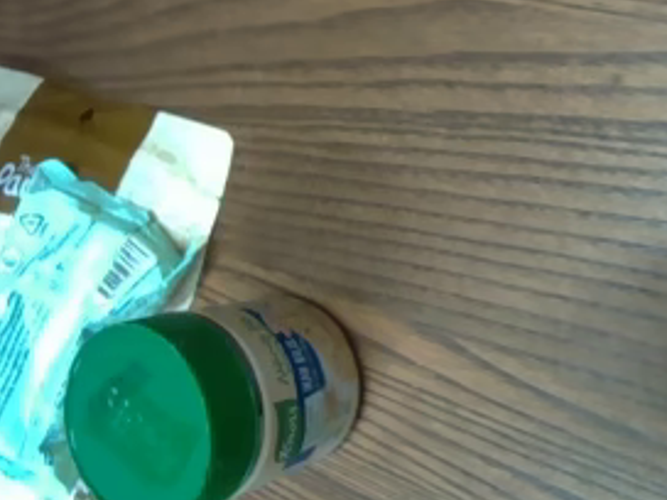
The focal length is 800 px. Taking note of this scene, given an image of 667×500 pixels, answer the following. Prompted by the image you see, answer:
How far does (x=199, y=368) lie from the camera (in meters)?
0.248

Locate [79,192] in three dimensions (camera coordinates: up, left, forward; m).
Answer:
(0.024, 0.105, 0.354)

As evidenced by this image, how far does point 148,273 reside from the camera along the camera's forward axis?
13.12 inches

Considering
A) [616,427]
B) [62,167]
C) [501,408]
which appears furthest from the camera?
[62,167]

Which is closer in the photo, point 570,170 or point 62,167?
point 570,170

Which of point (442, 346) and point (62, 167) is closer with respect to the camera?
point (442, 346)

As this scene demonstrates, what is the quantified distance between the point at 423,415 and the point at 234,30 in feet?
0.576

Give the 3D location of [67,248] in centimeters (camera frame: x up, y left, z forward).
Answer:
(0.0, 10.5, 34.0)

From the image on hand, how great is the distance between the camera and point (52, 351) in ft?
1.117

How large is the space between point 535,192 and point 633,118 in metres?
0.041

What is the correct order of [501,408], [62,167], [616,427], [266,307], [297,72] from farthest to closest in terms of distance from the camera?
[62,167]
[297,72]
[266,307]
[501,408]
[616,427]

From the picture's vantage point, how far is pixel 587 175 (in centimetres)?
25.5

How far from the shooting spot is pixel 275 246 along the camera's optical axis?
332mm

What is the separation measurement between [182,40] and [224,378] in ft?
0.557

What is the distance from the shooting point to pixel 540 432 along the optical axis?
0.879 ft

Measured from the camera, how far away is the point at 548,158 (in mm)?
263

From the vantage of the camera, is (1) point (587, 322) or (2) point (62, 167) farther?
(2) point (62, 167)

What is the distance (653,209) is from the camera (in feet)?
0.796

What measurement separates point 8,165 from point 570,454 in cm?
27.4

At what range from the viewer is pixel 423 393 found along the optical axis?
29.4 cm

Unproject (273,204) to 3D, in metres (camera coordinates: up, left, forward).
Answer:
(0.018, 0.023, 0.332)

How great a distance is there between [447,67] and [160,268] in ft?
0.462

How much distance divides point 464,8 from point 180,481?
184 mm
